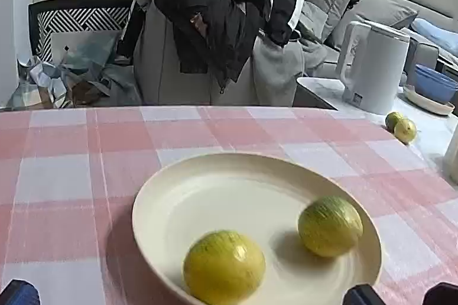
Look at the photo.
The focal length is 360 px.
If you set the yellow-green fruit at pixel column 224, row 268 next to the cream plate at pixel column 257, row 195 on a table, which would be smaller? Answer: yellow-green fruit
i want the yellow-green fruit at pixel column 224, row 268 where the white kettle at pixel column 375, row 49 is. how far left/right, up/down and forward/back in camera terms? In millimeters, please. A rough figure will do. Answer: right by 438, up by 369, forward by 577
So if the cream plate at pixel column 257, row 195 were to go to where the yellow-green fruit at pixel column 224, row 268 is, what's that move in the camera's left/right, up/down and forward/back? In millimeters, please. A rough figure will do. Answer: left by 42, down by 35, back by 130
